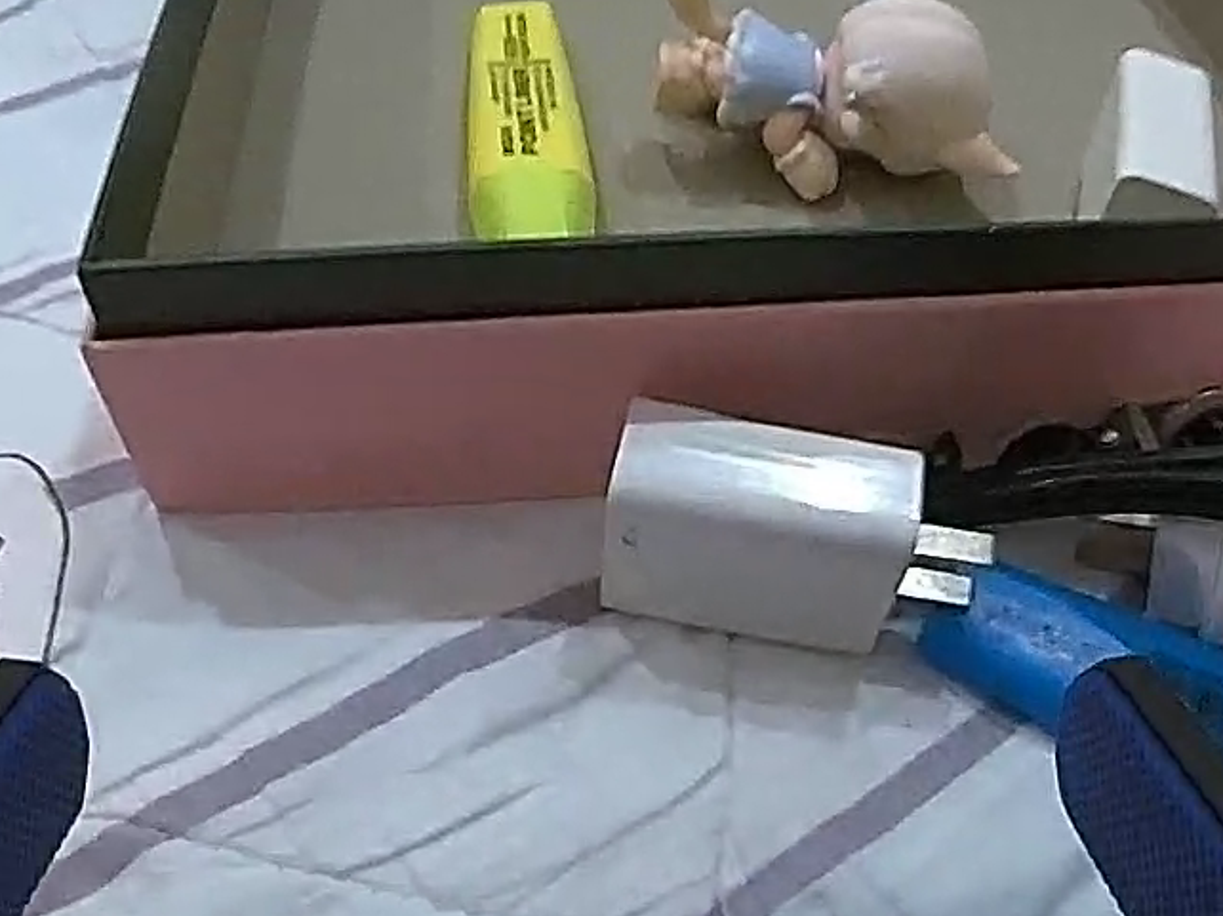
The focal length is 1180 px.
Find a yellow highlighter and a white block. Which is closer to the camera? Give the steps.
Yellow highlighter: pixel (528, 122), depth ≈ 25.4 cm
White block: pixel (1157, 134), depth ≈ 21.8 cm
Compare the depths: 21.8 < 25.4
Answer: white block
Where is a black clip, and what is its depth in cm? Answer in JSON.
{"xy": [1142, 467], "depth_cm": 17.4}
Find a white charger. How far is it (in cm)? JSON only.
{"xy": [762, 532], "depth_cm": 17.1}
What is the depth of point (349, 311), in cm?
17.6
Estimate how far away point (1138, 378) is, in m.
0.20
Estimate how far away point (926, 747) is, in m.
0.17
